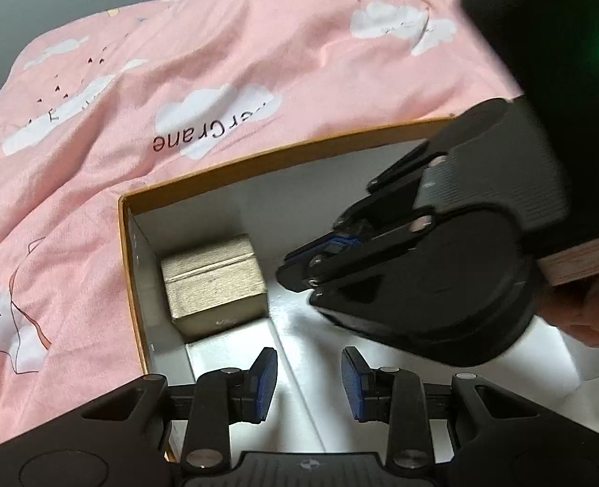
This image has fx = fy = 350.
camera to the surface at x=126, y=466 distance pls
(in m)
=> 0.050 m
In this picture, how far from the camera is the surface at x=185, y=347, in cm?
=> 20.8 cm
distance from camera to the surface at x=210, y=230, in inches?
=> 8.2 in
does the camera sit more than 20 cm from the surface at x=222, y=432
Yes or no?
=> No
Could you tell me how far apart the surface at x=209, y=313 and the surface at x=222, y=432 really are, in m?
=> 0.135 m
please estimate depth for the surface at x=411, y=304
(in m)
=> 0.091 m
